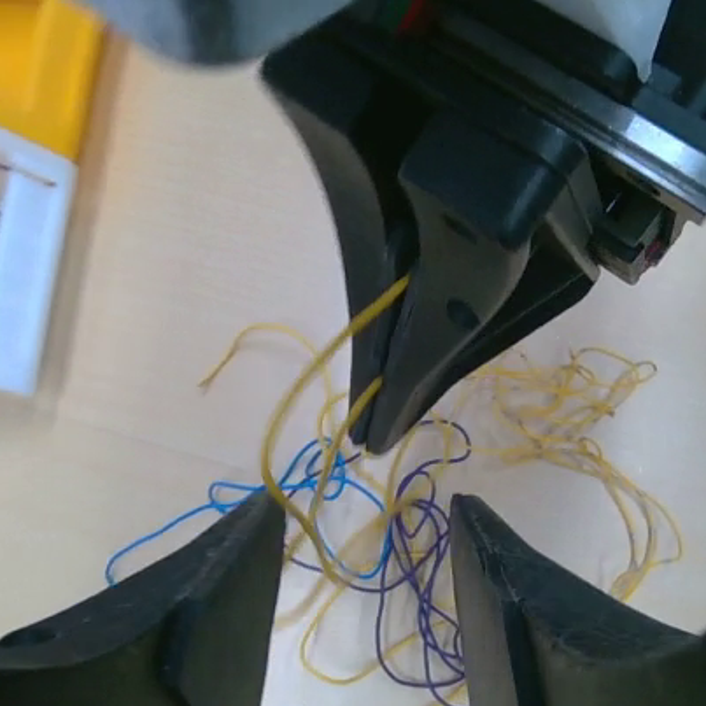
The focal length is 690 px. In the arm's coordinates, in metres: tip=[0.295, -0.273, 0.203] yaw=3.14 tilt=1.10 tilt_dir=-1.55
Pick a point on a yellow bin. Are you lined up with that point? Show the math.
Yellow bin: pixel (11, 62)
Going straight down, the gripper lands at: (401, 544)
Error right in the image ≈ -0.215 m
Error up in the image ≈ 0.268 m
Image right, in the arm's axes = (cos(yaw), sin(yaw)) = (cos(3.14), sin(3.14)) = (-1.000, 0.002)
Image up, in the arm's axes = (-sin(yaw), cos(yaw)) = (-0.002, -1.000)
Move = error right * image right + error up * image up = -0.215 * (-1.000, 0.002) + 0.268 * (-0.002, -1.000) = (0.214, -0.268) m
New position = tip + move = (0.295, -0.273) + (0.214, -0.268) = (0.509, -0.541) m
Length of the move = sqrt(0.214^2 + (-0.268)^2) = 0.343 m
Lined up (within 0.02 m)? 0.343 >= 0.02, so no
